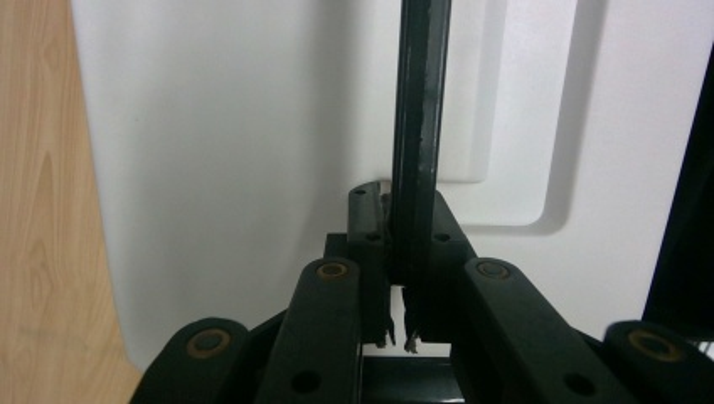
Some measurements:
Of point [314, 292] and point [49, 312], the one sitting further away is point [49, 312].
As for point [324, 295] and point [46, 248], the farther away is point [46, 248].
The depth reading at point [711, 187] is 28.1 cm.
